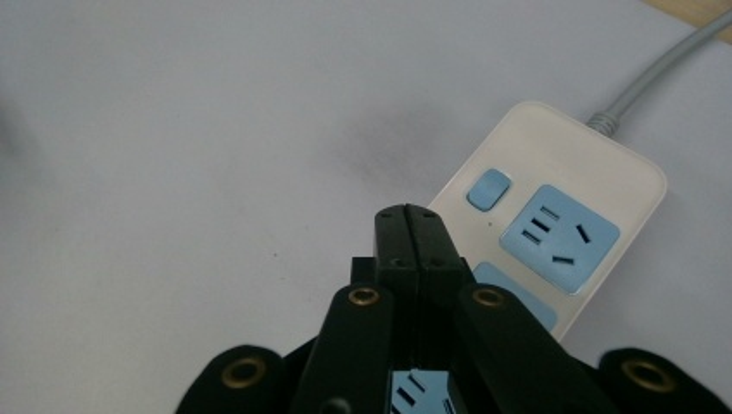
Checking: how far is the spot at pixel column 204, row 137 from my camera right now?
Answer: 230 millimetres
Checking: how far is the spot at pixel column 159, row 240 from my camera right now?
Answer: 211 millimetres
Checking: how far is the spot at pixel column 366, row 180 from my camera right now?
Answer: 201 millimetres
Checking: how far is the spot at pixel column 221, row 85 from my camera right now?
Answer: 242 millimetres
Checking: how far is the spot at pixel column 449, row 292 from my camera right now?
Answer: 65 millimetres
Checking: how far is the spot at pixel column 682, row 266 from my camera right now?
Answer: 162 millimetres
